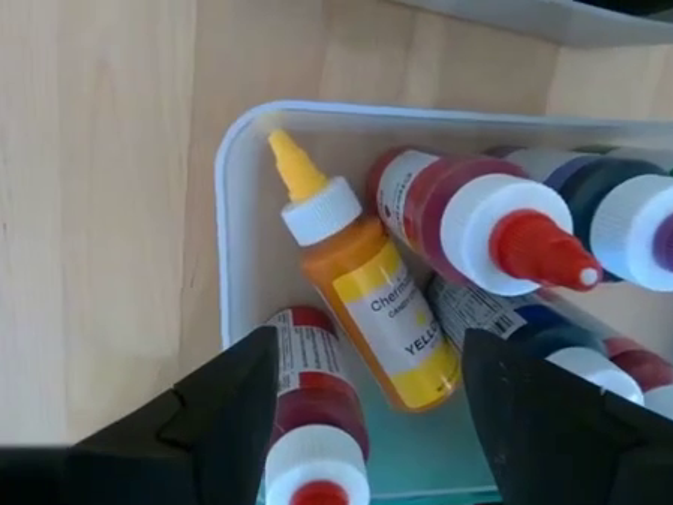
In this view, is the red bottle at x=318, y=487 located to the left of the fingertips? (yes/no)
yes

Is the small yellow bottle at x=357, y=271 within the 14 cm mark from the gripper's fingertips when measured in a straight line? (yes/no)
yes

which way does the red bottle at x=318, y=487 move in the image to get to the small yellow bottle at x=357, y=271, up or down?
up

